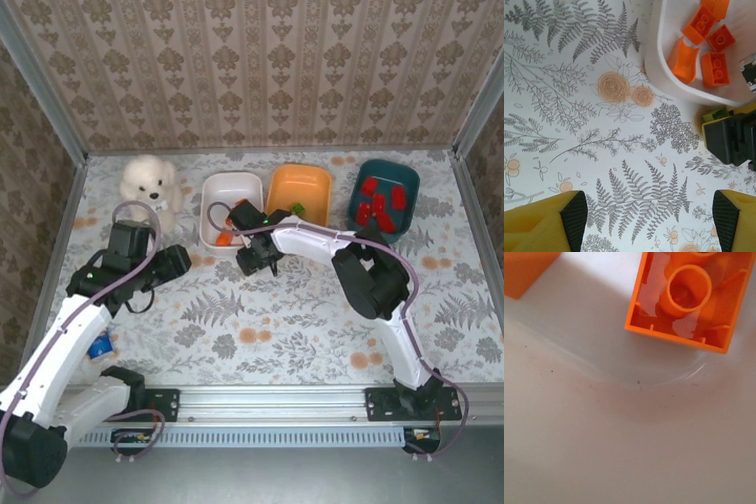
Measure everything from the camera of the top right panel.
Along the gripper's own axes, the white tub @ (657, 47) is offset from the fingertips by 0.4 inches to the right, 1.9 inches up and 6.4 inches forward.
